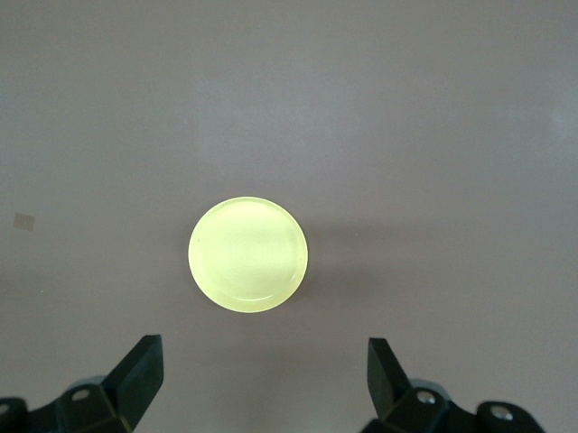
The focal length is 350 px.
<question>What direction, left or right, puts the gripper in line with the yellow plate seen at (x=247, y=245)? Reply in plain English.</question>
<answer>Left.</answer>
